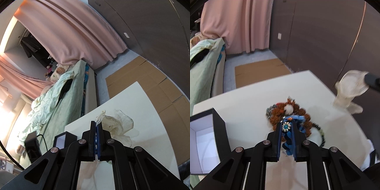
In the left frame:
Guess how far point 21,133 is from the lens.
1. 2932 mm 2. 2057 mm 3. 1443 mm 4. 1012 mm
4.
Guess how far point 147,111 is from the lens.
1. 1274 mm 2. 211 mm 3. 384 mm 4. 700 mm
2.
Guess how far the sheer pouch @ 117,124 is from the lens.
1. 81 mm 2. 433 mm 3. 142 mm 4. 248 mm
3.
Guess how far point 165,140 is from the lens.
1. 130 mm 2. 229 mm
1.
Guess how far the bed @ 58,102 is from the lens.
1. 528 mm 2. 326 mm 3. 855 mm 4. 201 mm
3.
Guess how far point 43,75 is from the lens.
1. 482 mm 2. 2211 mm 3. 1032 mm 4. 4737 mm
2.
